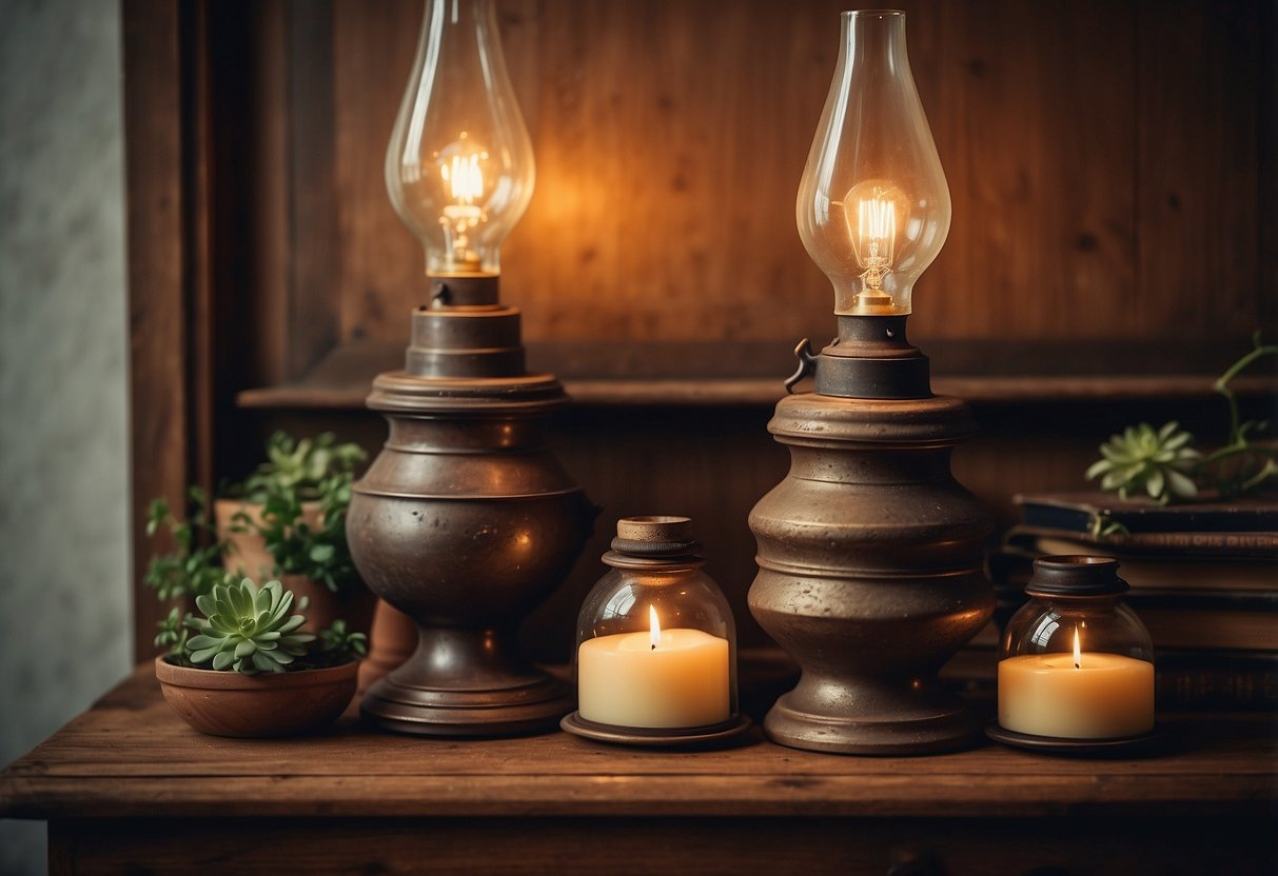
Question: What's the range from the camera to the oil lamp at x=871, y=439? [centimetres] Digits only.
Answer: 109.2

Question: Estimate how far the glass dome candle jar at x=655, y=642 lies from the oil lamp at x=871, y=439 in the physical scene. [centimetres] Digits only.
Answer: 15.3

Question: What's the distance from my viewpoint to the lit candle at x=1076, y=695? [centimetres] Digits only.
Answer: 109.1

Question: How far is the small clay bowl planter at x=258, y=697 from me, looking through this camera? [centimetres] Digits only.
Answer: 111.5

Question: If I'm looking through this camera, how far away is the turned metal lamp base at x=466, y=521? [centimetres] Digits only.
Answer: 113.7

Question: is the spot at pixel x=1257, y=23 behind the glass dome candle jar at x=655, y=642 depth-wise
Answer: Yes.

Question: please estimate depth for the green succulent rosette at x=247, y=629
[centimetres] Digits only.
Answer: 112.6

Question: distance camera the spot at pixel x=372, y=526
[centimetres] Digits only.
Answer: 115.2

